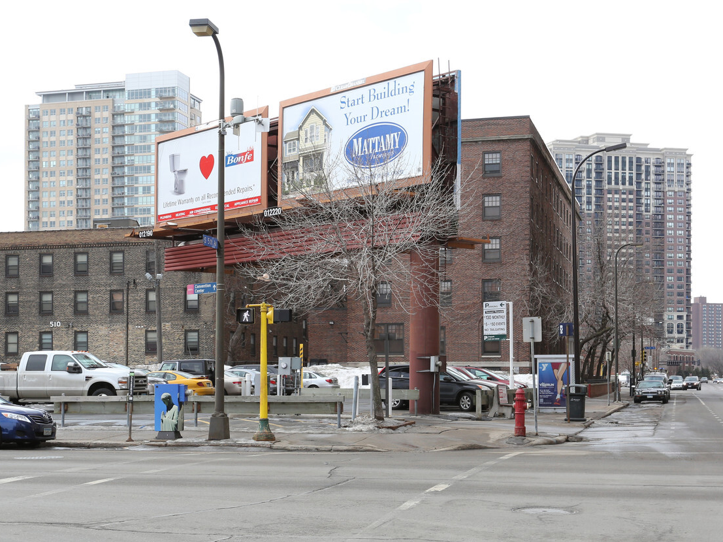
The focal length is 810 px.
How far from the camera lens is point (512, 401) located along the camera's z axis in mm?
30165

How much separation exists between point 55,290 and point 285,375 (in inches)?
1177

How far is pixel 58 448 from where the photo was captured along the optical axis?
727 inches

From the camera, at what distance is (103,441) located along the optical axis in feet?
62.1

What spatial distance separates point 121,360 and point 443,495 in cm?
4767

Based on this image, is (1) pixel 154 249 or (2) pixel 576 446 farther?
(1) pixel 154 249

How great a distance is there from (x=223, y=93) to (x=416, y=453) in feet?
31.0

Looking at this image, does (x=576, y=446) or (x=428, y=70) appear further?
(x=428, y=70)

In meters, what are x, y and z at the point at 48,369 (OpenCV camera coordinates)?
(-11.01, 3.48, 28.65)

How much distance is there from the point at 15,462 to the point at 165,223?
19.7m

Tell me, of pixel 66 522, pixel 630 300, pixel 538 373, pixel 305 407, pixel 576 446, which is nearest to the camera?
pixel 66 522

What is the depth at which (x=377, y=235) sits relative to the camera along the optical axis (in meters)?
23.1

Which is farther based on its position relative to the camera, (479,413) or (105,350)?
(105,350)

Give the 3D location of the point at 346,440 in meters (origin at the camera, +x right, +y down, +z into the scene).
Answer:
(-0.34, 3.88, 18.63)

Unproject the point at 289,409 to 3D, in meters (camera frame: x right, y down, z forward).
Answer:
(-2.11, 4.02, 23.71)

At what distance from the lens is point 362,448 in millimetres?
17550

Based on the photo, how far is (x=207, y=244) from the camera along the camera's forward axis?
1882 centimetres

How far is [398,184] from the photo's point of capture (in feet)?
80.6

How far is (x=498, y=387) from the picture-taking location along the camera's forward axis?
92.5 feet

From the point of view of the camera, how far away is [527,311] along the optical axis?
172 feet

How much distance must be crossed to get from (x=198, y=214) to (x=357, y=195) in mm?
10725

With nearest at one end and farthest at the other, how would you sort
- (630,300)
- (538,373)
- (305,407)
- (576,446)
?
(576,446)
(305,407)
(538,373)
(630,300)

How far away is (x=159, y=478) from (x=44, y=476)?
1930 millimetres
